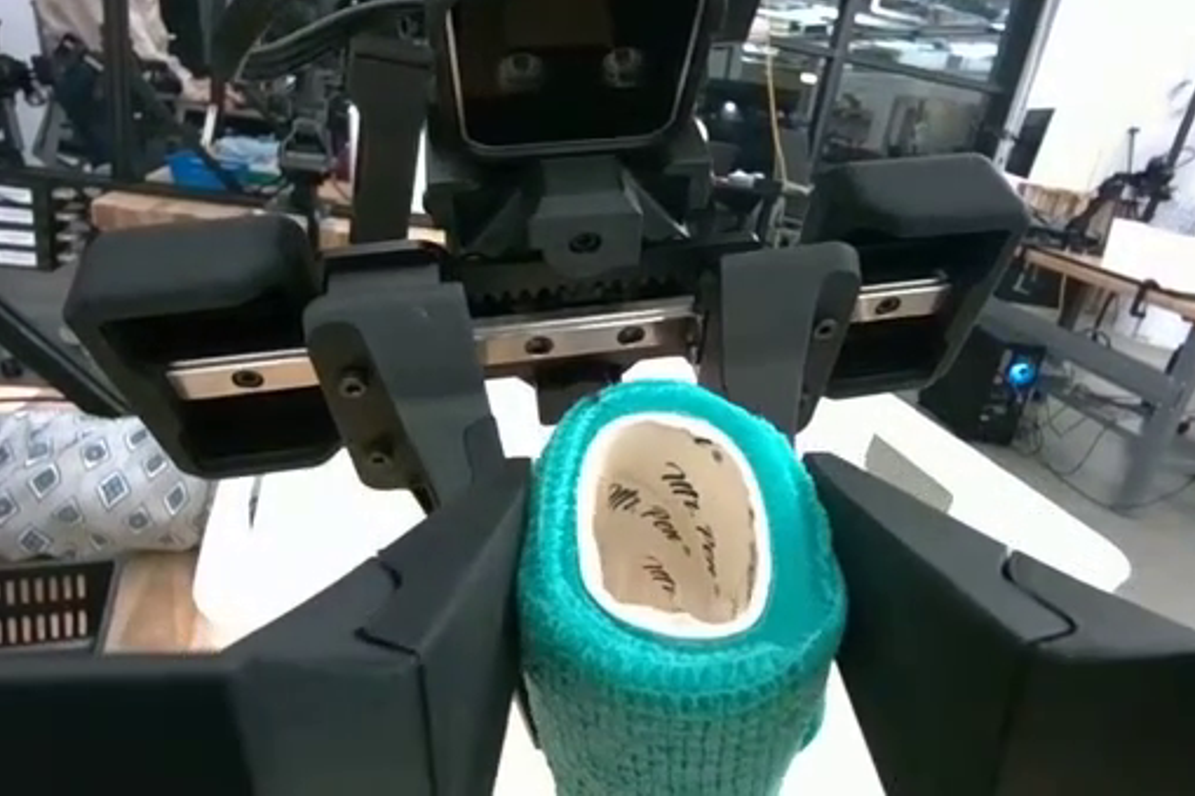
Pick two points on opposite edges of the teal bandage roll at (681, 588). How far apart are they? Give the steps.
Actual span ≈ 3.8 cm
Opposite edges: (520, 588), (841, 588)
Span in the image = 841 − 520 = 321 px
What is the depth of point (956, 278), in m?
0.164
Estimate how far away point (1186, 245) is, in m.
2.839
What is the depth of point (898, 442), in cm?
46.5
